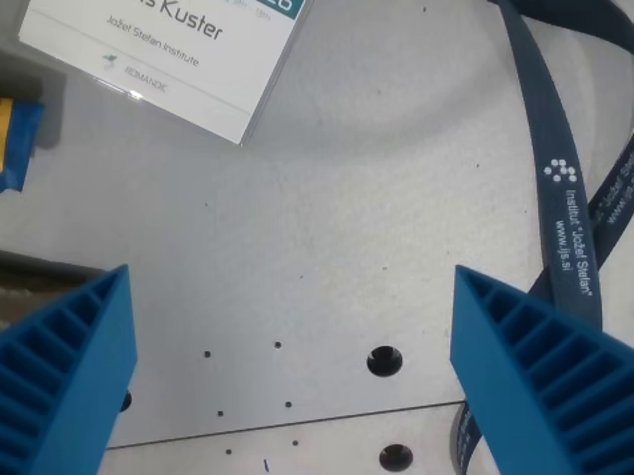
Q1. Depth of the grey metal counter near (x=373, y=186) from the viewer?
A1. Around 37.1 cm

Q2. If I'm looking through this camera, how far away is the white name badge card near (x=167, y=33)?
A2. Around 34.2 cm

Q3. Please identify which of point (x=229, y=116) and point (x=333, y=390) is nearest the camera.
A3. Point (x=229, y=116)

Q4. Along the viewing direction, how far away is point (x=187, y=125)?
A4. Around 35.7 cm

